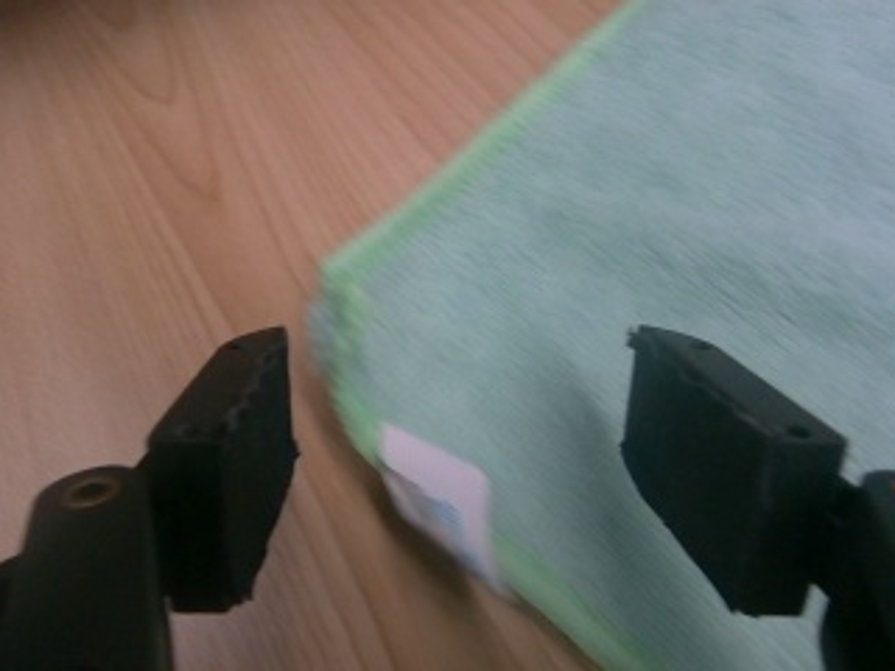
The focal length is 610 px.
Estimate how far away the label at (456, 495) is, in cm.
12.0
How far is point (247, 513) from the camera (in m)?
0.074
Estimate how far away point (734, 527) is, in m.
0.071
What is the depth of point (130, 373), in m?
0.142
